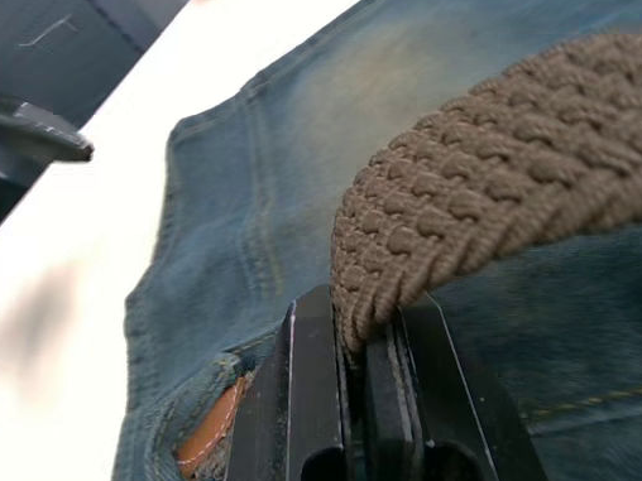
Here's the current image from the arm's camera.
pixel (403, 18) camera range (metres): 0.26
depth of pixel (287, 400) (metres): 0.06
camera distance pixel (65, 149) minus pixel (343, 278) (metres): 0.14
deeper of pixel (159, 308) and pixel (335, 19): pixel (335, 19)
estimated depth of pixel (351, 80) (metres): 0.25
3D dist pixel (159, 308) to pixel (335, 19) (metres): 0.20
